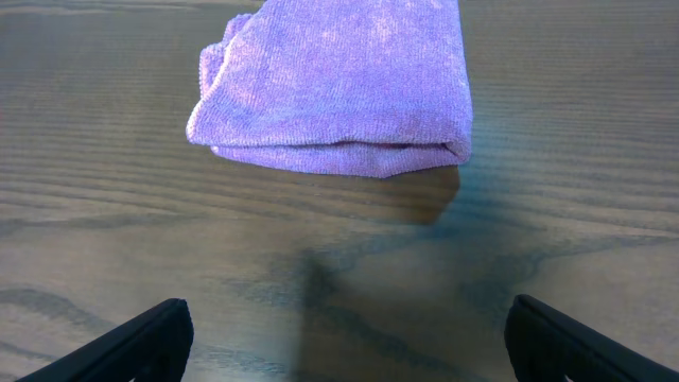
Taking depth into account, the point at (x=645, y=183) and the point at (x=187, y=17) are 33 cm apart.
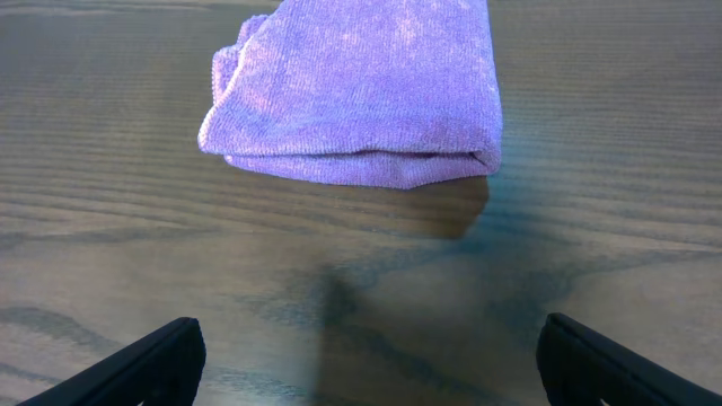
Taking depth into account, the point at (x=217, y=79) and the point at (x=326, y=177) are 9 cm apart.
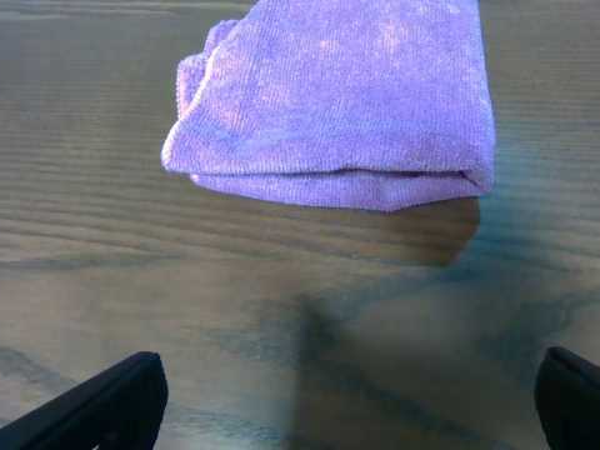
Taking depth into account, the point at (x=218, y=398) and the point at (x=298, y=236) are 8 cm apart.
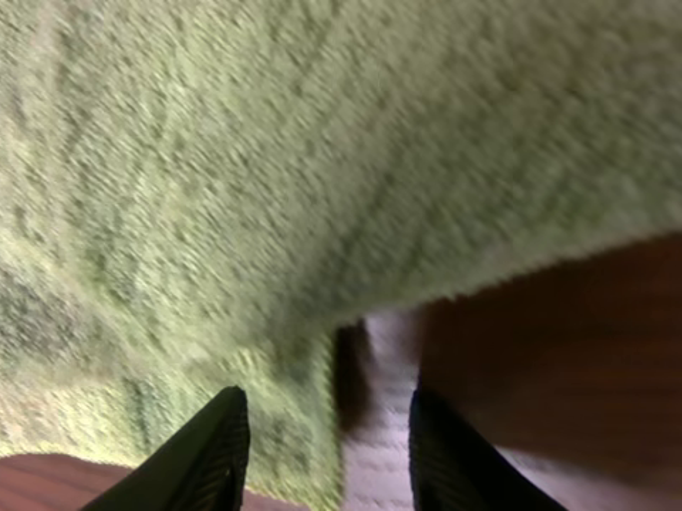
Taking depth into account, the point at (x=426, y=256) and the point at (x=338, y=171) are 2 cm apart.
